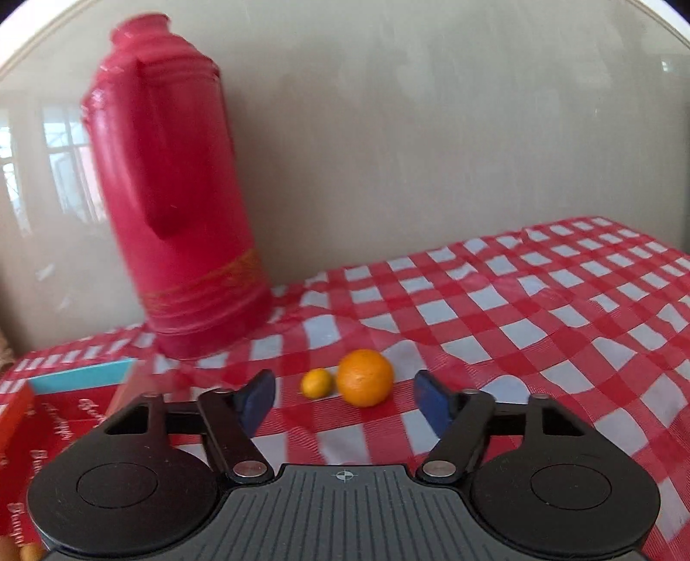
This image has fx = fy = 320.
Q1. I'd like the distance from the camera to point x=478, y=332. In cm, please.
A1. about 25.1 centimeters

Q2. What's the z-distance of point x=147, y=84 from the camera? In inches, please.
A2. about 6.9 inches

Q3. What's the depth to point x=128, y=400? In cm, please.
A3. about 17.5 centimeters

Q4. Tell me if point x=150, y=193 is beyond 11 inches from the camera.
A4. no

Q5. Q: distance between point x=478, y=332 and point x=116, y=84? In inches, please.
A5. about 13.7 inches

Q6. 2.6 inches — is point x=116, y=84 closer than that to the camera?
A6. no

